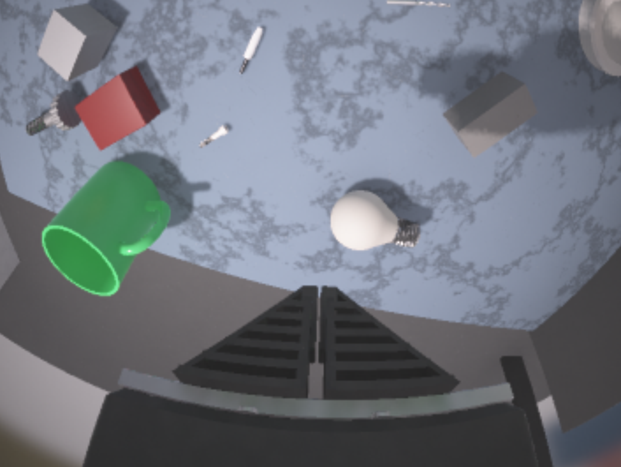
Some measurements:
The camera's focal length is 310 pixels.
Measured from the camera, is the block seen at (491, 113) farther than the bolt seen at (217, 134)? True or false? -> False.
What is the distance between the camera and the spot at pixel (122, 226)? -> From the viewpoint of this photo, the spot at pixel (122, 226) is 24.3 centimeters away.
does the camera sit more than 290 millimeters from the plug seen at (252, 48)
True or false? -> False.
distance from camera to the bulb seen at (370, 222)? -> From the lens, the bulb seen at (370, 222) is about 25.4 centimeters away.
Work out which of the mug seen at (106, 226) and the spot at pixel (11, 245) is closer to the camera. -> Comparing the mug seen at (106, 226) and the spot at pixel (11, 245), the smaller distance from the camera belongs to the mug seen at (106, 226).
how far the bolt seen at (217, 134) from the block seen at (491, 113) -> Going straight from the bolt seen at (217, 134) to the block seen at (491, 113) covers 22.3 centimeters.
